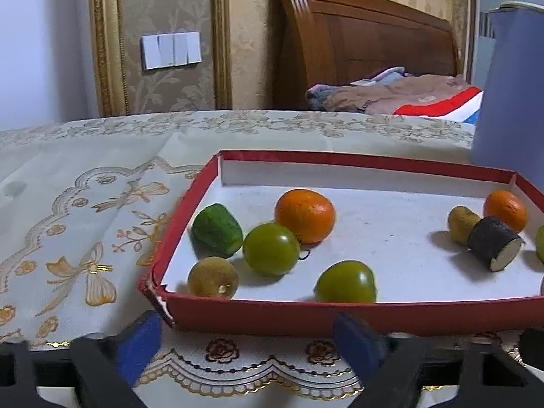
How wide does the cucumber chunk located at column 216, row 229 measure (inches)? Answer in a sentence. To grasp the cucumber chunk located at column 216, row 229, the gripper must open about 1.4 inches.
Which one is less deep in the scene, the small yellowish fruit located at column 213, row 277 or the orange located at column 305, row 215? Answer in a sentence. Comparing the small yellowish fruit located at column 213, row 277 and the orange located at column 305, row 215, the smaller distance from the camera belongs to the small yellowish fruit.
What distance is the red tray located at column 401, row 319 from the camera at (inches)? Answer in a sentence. Looking through the camera, the red tray located at column 401, row 319 is about 6.9 inches away.
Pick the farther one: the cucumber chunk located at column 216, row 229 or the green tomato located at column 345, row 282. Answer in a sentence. Of the cucumber chunk located at column 216, row 229 and the green tomato located at column 345, row 282, the one farther from the camera is the cucumber chunk.
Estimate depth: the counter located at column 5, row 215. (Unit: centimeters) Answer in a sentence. In this image, the depth of the counter located at column 5, row 215 is roughly 31.3 centimeters.
